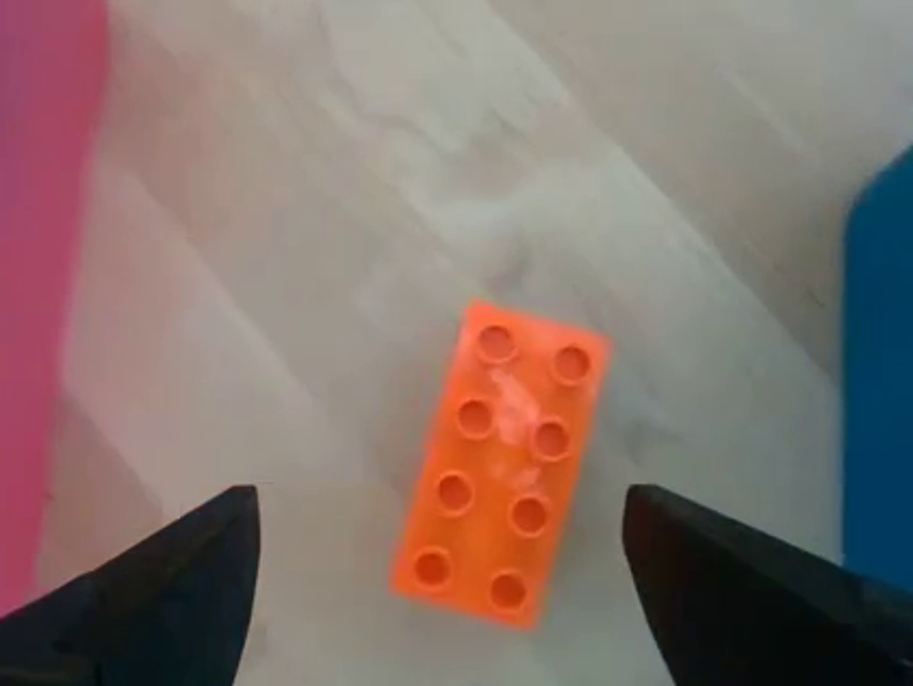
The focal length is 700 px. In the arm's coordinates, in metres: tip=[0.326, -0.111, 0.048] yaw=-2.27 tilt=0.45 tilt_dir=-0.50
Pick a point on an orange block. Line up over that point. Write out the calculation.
Orange block: pixel (512, 463)
Going straight down, the gripper lands at: (442, 498)
Error right in the picture ≈ 0.015 m
Error up in the picture ≈ 0.007 m
Picture right, in the arm's axes = (cos(yaw), sin(yaw)) = (cos(-2.27), sin(-2.27)) = (-0.644, -0.765)
Picture up, in the arm's axes = (-sin(yaw), cos(yaw)) = (0.765, -0.644)
Move = error right * picture right + error up * picture up = 0.015 * (-0.644, -0.765) + 0.007 * (0.765, -0.644) = (-0.004, -0.016) m
New position = tip + move = (0.326, -0.111) + (-0.004, -0.016) = (0.322, -0.127) m
Distance to move = sqrt((-0.004)^2 + (-0.016)^2) = 0.016 m
Lined up before moving (within 0.02 m)? 0.016 < 0.02, so yes
